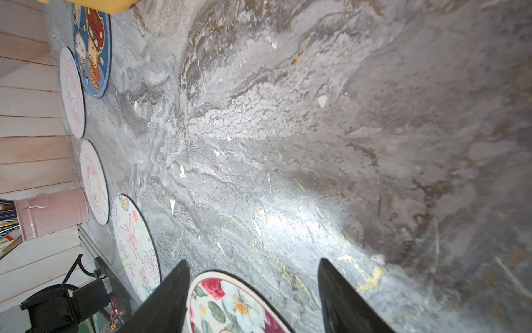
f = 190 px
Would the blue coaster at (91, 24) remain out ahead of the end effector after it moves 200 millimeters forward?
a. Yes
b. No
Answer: a
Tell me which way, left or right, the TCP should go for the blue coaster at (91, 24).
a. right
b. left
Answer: b
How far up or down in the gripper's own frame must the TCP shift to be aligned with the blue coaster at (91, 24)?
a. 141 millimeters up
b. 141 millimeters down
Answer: a
